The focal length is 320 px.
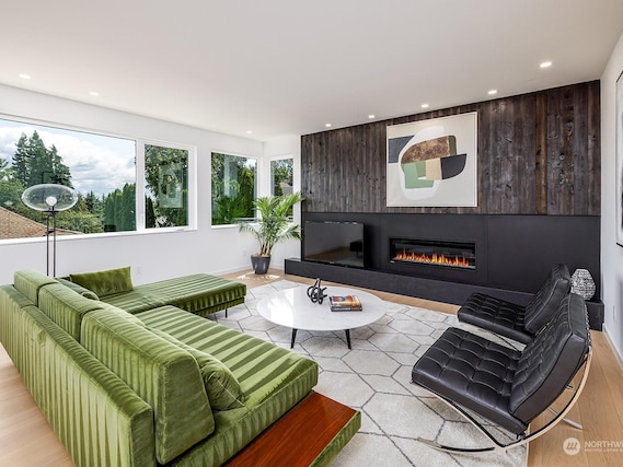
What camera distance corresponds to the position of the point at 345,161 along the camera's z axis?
5685 mm

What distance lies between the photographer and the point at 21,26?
7.82ft

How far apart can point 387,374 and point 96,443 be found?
6.47 ft

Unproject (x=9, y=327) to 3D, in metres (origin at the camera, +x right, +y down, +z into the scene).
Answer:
(-2.25, 0.70, 2.31)

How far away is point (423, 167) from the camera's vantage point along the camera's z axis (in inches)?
190

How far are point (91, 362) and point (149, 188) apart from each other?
166 inches

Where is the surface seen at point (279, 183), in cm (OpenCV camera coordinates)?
(-68, -106, 680)

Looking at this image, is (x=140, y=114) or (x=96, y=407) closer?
(x=96, y=407)

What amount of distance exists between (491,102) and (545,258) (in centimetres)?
209

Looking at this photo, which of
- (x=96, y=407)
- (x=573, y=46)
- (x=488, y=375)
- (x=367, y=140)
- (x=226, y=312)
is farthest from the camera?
(x=367, y=140)

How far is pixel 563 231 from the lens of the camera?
390cm

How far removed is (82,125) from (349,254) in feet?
14.2

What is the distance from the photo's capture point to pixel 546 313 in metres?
2.52

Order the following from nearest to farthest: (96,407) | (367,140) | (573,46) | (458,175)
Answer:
(96,407)
(573,46)
(458,175)
(367,140)

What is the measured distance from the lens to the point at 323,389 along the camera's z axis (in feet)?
7.69

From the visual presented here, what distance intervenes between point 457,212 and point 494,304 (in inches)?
69.8

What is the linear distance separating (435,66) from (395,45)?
2.13 ft

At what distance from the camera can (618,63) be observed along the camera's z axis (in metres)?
2.85

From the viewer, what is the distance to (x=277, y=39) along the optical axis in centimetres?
267

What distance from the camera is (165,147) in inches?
205

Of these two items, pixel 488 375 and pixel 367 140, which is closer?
pixel 488 375

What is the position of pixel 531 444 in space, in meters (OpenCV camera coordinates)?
(1.23, 1.18, 1.86)
